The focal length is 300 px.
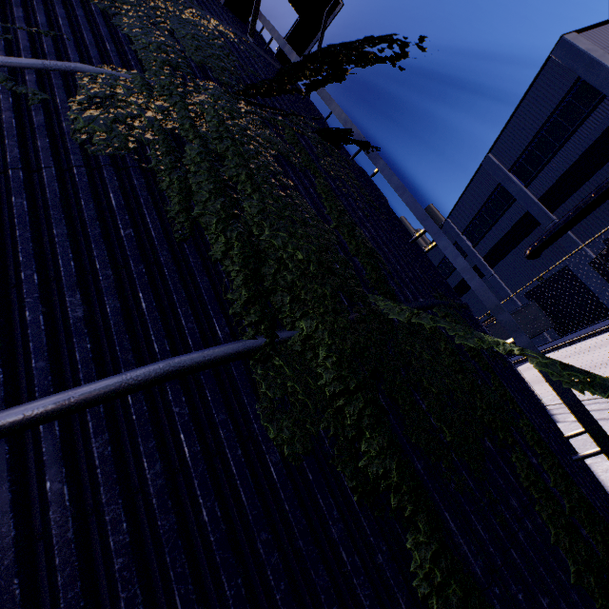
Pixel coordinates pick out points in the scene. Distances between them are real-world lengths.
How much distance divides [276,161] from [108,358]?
2.74m

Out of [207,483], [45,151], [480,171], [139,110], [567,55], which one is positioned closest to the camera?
[207,483]

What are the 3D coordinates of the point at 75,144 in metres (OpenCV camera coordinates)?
(-1.77, -1.24, 2.36)

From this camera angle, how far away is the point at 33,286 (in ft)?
5.65

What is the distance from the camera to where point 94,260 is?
6.26 ft

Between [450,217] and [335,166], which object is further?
[450,217]

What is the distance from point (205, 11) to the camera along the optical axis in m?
5.28

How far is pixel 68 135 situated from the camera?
7.82 ft

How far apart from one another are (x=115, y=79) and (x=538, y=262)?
30448 mm

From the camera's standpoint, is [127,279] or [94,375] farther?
[127,279]

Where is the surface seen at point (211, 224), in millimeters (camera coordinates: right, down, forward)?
(-726, -629, 2383)

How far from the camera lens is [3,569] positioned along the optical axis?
3.80 ft

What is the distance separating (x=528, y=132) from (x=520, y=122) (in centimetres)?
101

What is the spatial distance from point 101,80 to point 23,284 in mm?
2230

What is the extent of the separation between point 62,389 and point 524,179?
98.6 ft

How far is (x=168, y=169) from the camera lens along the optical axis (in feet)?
8.28

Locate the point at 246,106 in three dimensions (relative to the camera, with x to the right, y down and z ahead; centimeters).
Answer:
(-72, -246, 378)

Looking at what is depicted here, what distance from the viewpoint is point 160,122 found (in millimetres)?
2795

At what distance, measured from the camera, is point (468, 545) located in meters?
1.85

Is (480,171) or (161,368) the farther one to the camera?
(480,171)

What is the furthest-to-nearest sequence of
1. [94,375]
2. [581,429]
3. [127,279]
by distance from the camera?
[581,429] > [127,279] > [94,375]

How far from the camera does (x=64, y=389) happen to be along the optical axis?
1.51m

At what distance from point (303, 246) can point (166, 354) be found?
129 cm
